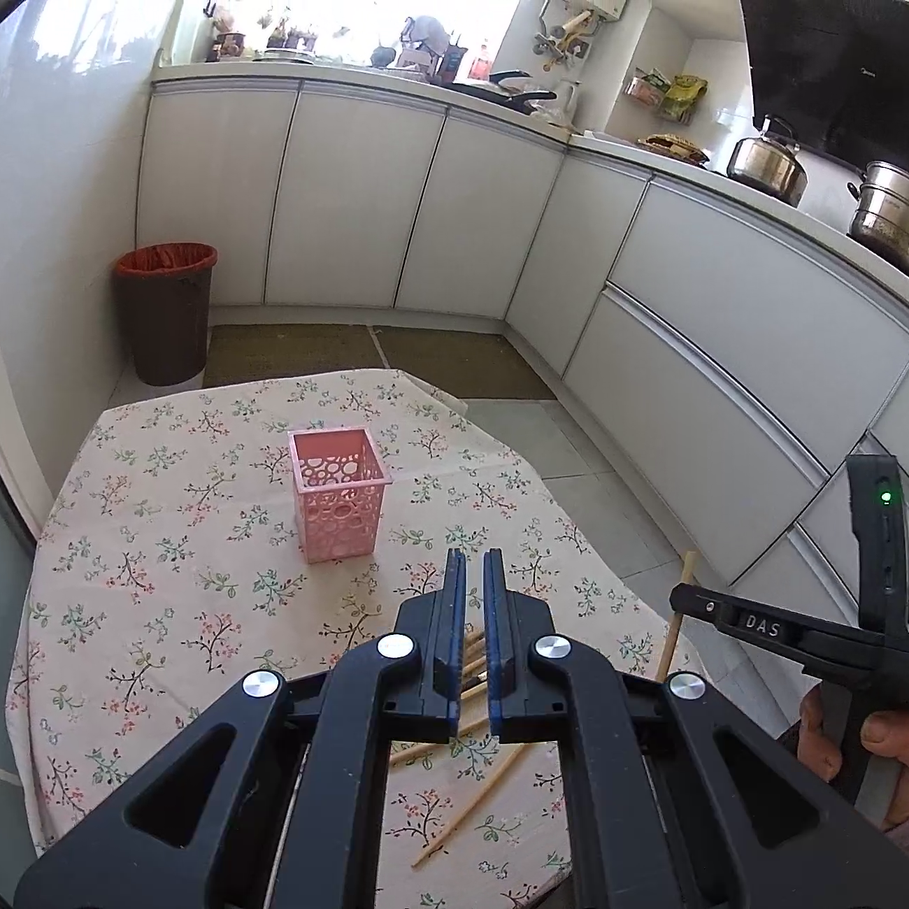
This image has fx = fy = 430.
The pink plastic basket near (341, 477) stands 101mm high.
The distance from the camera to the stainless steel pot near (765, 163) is 724mm.
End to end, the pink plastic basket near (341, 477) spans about 118mm.
